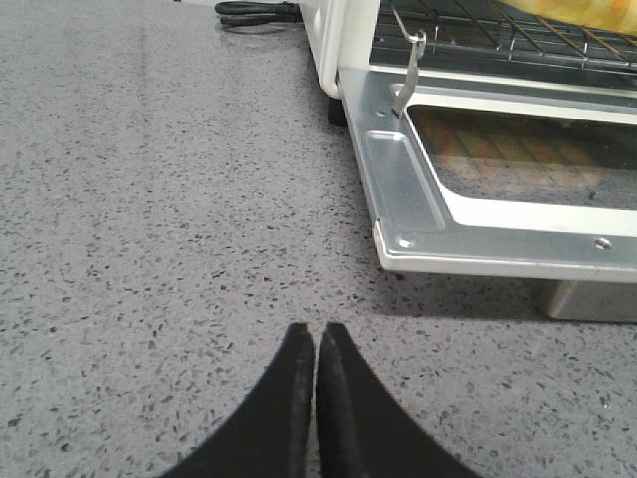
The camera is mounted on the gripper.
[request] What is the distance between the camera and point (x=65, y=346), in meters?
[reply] 0.164 meters.
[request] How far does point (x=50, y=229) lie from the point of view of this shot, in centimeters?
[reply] 21.0 centimeters.
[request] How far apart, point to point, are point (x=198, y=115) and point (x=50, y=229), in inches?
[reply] 5.1 inches.
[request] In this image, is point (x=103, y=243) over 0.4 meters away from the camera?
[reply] No.
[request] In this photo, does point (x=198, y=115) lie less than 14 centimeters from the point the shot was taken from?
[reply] No.
